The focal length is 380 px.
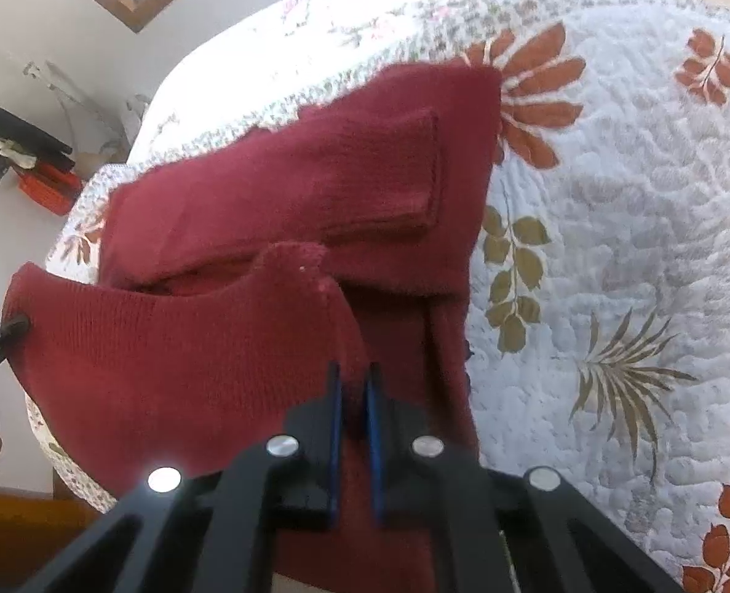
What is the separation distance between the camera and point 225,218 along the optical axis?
0.261m

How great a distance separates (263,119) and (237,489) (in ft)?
1.689

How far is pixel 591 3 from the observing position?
0.200 metres

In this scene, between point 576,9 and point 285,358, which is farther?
point 576,9

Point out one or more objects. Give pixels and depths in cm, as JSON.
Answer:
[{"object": "folded sleeve", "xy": [351, 174], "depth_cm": 22.2}]

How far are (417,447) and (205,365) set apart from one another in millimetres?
117

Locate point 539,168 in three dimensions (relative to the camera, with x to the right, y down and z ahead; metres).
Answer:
(0.122, -0.088, 0.232)

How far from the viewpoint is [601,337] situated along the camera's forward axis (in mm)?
207

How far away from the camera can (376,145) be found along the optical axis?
0.220 m

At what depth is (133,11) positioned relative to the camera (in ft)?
4.443

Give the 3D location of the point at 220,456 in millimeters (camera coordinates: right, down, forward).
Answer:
(-67, 75, 155)

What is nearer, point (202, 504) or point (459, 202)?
point (202, 504)

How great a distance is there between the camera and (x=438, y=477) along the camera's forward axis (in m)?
0.074

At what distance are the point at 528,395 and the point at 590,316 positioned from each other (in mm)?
65

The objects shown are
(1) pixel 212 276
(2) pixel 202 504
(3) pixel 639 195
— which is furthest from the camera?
(1) pixel 212 276

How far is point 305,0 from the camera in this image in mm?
849

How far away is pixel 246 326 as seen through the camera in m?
0.158

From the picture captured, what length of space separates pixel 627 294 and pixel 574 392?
72mm
